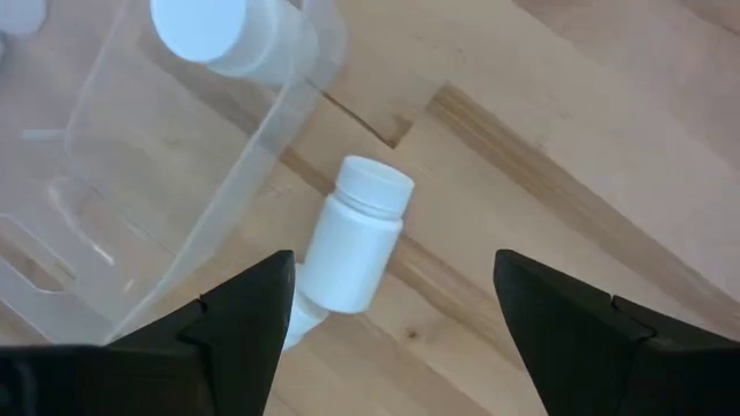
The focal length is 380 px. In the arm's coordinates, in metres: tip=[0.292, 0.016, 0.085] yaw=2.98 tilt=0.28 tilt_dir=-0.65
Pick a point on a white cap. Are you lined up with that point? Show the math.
White cap: pixel (374, 186)
Going straight down, the gripper lands at: (433, 200)
Gap right in the image ~ -0.023 m
Gap up in the image ~ 0.012 m
Image right, in the arm's axes = (cos(yaw), sin(yaw)) = (cos(2.98), sin(2.98)) = (-0.987, 0.161)
Image up, in the arm's axes = (-sin(yaw), cos(yaw)) = (-0.161, -0.987)
Move = gap right * image right + gap up * image up = -0.023 * (-0.987, 0.161) + 0.012 * (-0.161, -0.987) = (0.021, -0.016) m
Goal = tip + move = (0.292, 0.016) + (0.021, -0.016) = (0.313, 0.000) m
Distance to move = sqrt(0.021**2 + (-0.016)**2) = 0.026 m
Lined up (within 0.02 m)? 0.026 >= 0.02, so no
